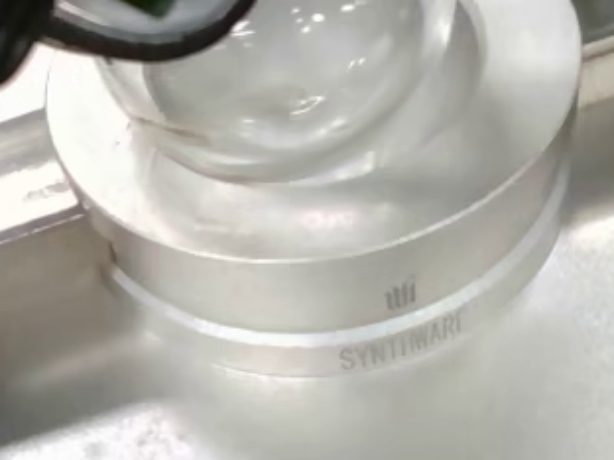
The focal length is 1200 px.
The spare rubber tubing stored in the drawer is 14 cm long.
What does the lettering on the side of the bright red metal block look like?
The block is silver, not red; its lettering is grey.
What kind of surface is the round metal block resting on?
It is resting on a shiny, silver-grey metal surface.
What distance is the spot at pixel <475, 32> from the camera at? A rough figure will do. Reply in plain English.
Approximately 177 mm.
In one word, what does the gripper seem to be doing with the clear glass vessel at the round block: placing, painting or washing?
Placing
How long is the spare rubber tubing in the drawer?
The spare rubber tubing is 14 cm long.
